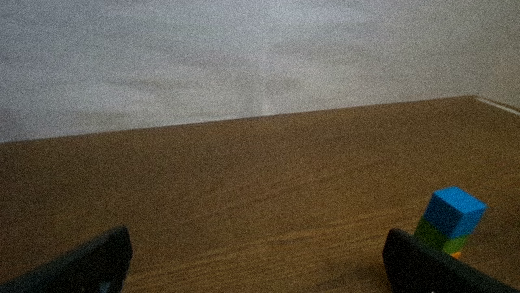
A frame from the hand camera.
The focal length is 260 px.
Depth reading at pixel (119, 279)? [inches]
approximately 3.7 inches
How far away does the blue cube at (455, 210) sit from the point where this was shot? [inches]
approximately 7.9 inches
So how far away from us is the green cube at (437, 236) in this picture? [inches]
approximately 8.7 inches
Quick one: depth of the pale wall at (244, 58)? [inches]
approximately 23.8 inches
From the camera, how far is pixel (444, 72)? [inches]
approximately 32.2 inches
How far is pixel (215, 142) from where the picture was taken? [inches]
approximately 22.0 inches
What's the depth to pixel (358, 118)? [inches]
approximately 27.4 inches
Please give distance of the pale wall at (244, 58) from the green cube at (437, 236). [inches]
approximately 20.0 inches
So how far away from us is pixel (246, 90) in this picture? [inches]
approximately 25.5 inches
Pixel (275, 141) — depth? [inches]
approximately 22.5 inches
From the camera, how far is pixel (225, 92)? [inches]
approximately 24.9 inches
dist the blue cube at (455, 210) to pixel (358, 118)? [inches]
approximately 20.6 inches
